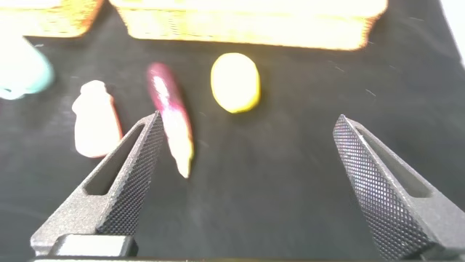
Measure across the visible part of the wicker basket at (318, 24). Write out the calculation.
Real span ≈ 38.4 cm
Opposite edges: (126, 24), (372, 24)
Span in the image = 372 - 126 = 246 px
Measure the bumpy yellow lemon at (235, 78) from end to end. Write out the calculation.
Real span ≈ 8.0 cm
Opposite edges: (235, 53), (235, 112)
Span in the image = 112 - 53 = 59 px
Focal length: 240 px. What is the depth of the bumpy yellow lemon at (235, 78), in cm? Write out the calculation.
Distance from the camera = focal length * real span / span in the image = 240 * 8.0 / 59 = 32.5 cm
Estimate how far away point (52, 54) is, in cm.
42.8
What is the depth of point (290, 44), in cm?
37.4
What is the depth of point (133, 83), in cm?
38.2
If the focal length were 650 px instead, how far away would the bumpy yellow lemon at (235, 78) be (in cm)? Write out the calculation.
Distance from the camera = focal length * real span / span in the image = 650 * 8.0 / 59 = 88.1 cm
